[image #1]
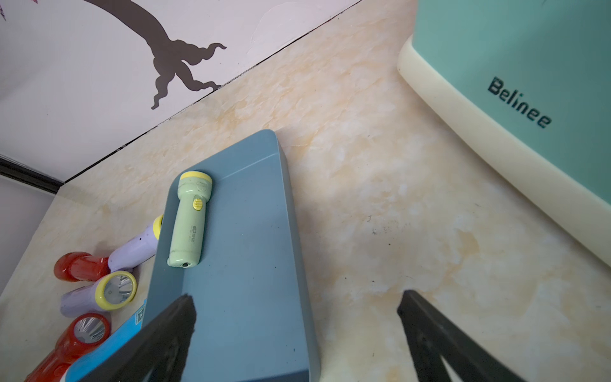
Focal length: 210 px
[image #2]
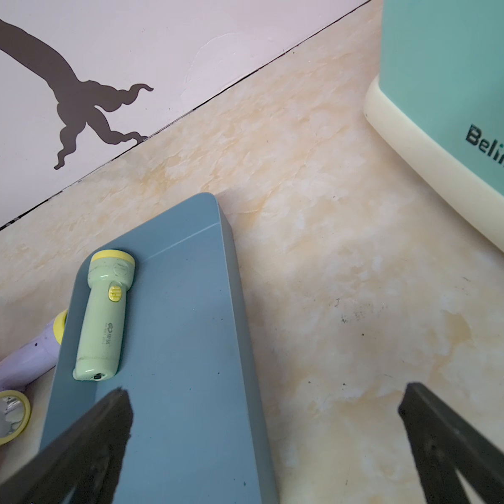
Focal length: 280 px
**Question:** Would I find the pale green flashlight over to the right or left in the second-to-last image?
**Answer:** left

